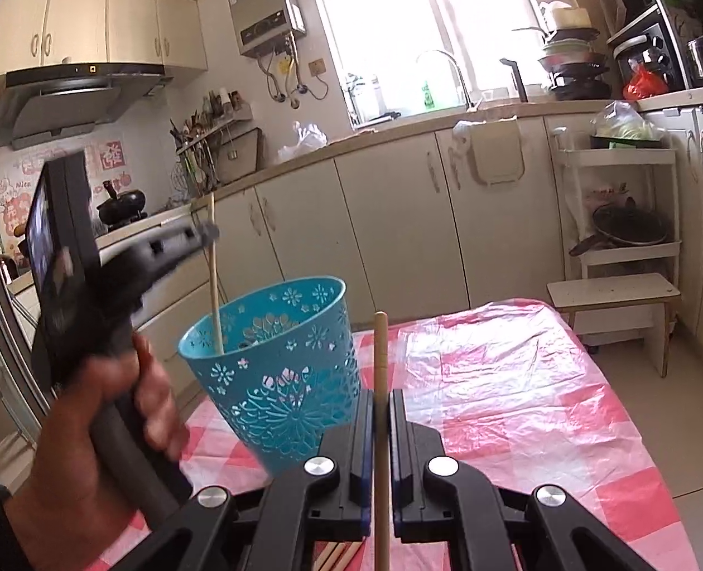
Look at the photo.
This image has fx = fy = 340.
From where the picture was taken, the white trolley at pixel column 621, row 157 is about 0.647 m away.
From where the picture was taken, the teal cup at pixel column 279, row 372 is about 0.199 m away.
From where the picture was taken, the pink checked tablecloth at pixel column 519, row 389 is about 0.299 m away.
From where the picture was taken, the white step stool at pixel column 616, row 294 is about 0.694 m away.
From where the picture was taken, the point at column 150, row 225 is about 1.260 m away.
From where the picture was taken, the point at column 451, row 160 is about 1.061 m away.
